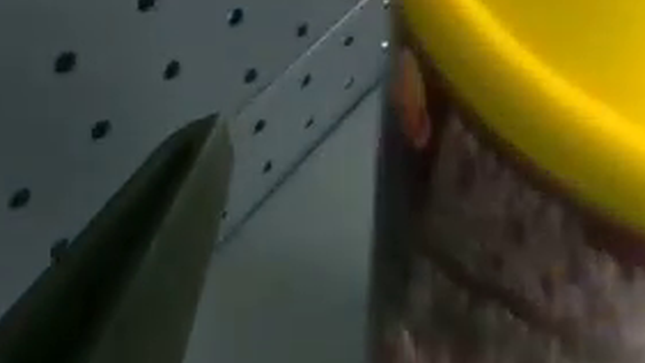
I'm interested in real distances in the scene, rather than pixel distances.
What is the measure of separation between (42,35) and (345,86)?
0.138 metres

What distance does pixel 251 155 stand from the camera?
27.0cm

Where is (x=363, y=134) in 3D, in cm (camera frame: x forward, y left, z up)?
(30.9, -1.7, 1.9)

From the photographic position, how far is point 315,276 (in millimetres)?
273

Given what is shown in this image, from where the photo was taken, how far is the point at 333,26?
0.896ft

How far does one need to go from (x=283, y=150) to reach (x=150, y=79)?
8.0 centimetres

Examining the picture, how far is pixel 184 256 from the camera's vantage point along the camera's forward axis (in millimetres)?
110

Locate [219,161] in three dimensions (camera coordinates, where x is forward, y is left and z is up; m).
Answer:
(0.122, 0.015, 0.003)

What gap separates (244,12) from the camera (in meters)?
0.230

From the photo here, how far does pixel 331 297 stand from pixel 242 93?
77mm

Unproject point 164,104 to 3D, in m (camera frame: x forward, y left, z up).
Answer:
(0.223, 0.043, 0.021)

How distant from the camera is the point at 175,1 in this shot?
20.6 cm

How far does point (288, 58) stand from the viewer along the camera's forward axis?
0.261 meters

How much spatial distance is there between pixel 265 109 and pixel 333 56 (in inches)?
1.45

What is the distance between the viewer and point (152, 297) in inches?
3.93

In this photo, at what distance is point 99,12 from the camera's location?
0.619ft
